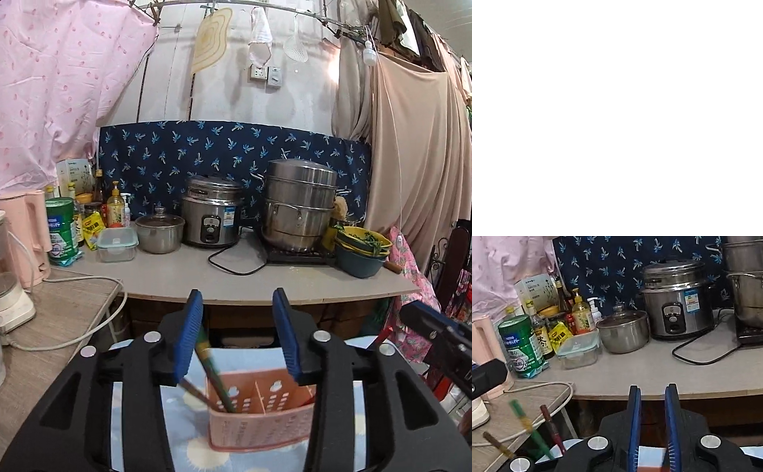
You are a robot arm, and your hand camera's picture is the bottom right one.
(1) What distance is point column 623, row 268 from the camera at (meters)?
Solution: around 1.129 m
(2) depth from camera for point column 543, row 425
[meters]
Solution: around 0.667 m
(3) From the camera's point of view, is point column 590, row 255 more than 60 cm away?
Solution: yes
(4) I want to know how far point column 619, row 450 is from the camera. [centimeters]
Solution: around 8.0 cm
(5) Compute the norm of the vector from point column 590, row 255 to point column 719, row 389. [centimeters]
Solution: around 92.0 cm
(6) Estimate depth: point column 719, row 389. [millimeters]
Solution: around 531 mm
